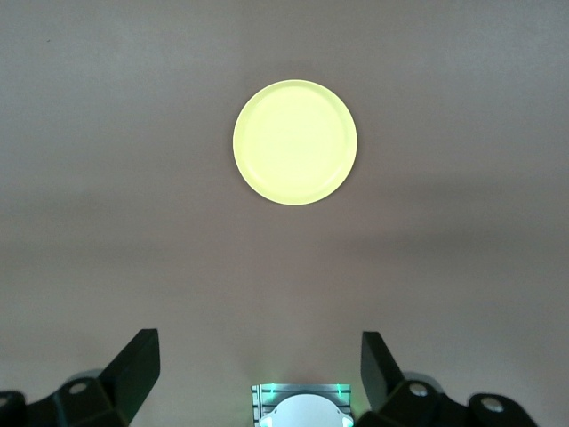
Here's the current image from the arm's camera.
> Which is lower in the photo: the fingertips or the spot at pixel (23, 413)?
the spot at pixel (23, 413)
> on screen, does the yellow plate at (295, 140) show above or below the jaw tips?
above
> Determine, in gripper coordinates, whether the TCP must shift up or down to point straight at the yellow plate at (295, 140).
up
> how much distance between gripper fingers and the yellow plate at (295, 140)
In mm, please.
397 millimetres
